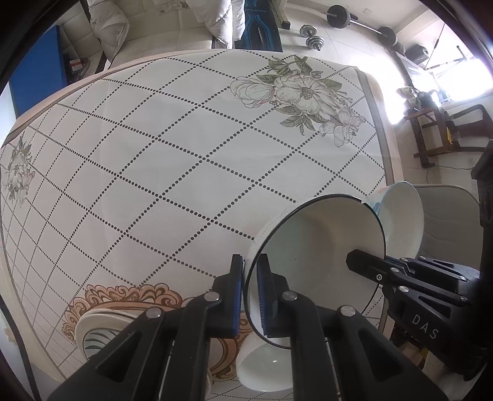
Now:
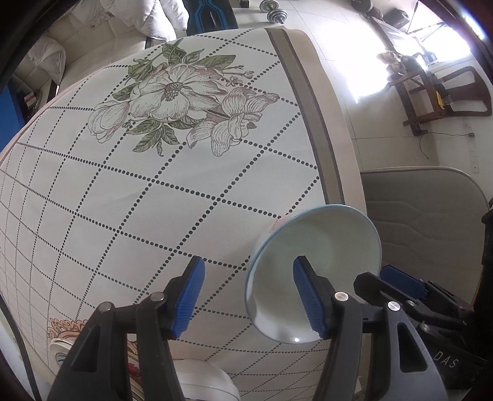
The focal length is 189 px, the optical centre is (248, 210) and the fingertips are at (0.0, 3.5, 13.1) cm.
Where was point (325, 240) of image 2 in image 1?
[389, 217]
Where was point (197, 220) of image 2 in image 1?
[323, 186]
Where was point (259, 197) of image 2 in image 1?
[357, 179]
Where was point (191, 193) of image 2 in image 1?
[321, 166]
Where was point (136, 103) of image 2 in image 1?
[280, 90]
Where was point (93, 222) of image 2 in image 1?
[228, 170]
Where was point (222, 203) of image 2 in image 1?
[338, 177]
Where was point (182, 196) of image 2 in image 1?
[315, 166]
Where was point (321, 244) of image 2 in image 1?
[386, 218]
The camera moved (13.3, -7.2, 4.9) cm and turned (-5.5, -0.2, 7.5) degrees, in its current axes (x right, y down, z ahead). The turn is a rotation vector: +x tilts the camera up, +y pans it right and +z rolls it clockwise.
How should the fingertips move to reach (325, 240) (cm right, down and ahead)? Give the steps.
In image 1: (389, 217)
Lens distortion: too large to triangulate
Depth by eye ≈ 17.4 cm
Right of the camera ≈ 7.7 cm
Down from the camera ≈ 3.0 cm
From the fingertips = (right, down, depth) - fingertips = (7.7, 3.0, 17.4) - (0.0, 3.5, 13.1) = (7.7, -0.5, 4.3) cm
Between the fingers? no
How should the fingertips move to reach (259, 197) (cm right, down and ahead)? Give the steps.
In image 1: (357, 179)
Lens distortion: too large to triangulate
Depth by eye ≈ 17.2 cm
Right of the camera = (x - centre x) * depth / focal length = (259 - 248) * 17.2 / 189 = 1.0 cm
Down from the camera = (y - centre y) * depth / focal length = (197 - 210) * 17.2 / 189 = -1.2 cm
From the fingertips = (right, down, depth) - fingertips = (1.0, -1.2, 17.2) - (0.0, 3.5, 13.1) = (1.0, -4.7, 4.1) cm
Between the fingers? no
